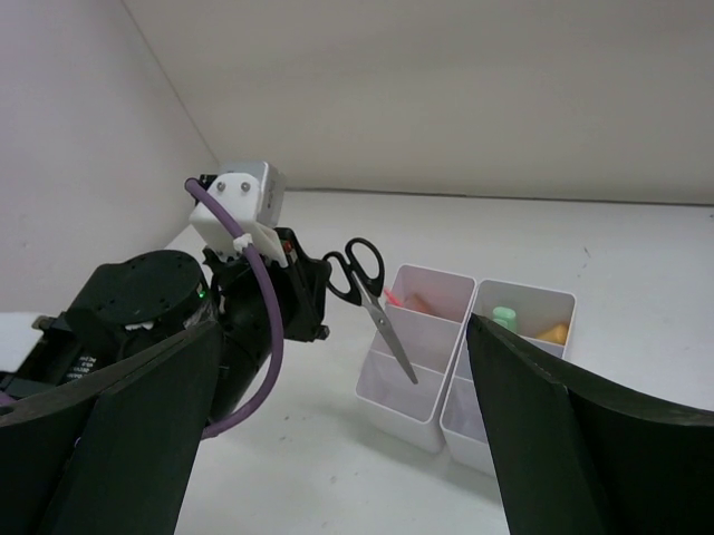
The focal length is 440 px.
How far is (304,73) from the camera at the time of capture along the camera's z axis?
0.809 metres

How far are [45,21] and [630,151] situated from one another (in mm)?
999

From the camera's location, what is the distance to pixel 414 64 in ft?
2.306

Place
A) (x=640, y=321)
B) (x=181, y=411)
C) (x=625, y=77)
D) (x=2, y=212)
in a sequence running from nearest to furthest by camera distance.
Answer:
(x=181, y=411) → (x=640, y=321) → (x=625, y=77) → (x=2, y=212)

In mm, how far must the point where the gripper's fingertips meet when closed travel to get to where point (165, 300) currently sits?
118

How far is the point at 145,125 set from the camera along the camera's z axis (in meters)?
0.950

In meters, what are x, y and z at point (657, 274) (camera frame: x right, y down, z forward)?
(0.390, 0.005, 0.570)

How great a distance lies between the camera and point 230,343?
28.0 centimetres

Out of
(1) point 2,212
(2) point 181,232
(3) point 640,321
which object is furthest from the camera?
(2) point 181,232

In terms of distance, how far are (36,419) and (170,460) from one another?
4.6cm

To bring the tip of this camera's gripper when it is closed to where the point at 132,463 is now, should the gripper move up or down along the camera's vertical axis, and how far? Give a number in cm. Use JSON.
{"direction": "down", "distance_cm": 2.1}

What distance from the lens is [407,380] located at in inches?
19.31

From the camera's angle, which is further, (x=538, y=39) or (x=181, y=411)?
(x=538, y=39)

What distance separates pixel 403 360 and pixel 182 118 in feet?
2.809

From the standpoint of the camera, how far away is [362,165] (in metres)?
0.902

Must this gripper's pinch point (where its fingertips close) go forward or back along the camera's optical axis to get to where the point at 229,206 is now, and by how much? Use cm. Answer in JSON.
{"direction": "forward", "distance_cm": 13.2}

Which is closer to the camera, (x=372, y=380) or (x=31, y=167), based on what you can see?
(x=372, y=380)

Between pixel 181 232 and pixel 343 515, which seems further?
pixel 181 232

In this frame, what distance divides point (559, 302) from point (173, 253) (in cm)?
35.6

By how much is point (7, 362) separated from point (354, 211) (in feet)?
2.203

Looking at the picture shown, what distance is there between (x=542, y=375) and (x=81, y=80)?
3.302 ft

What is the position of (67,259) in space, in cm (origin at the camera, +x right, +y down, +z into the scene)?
(-55.8, -2.2, 83.5)

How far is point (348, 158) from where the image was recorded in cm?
90.8

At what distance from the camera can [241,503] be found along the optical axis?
0.497 m

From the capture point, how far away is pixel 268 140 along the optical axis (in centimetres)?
97.8

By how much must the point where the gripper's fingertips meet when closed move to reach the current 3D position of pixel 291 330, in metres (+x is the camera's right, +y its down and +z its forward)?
(-0.049, 0.029, 0.208)

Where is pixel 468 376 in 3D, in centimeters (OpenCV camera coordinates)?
(11.4, 11.1, 46.2)
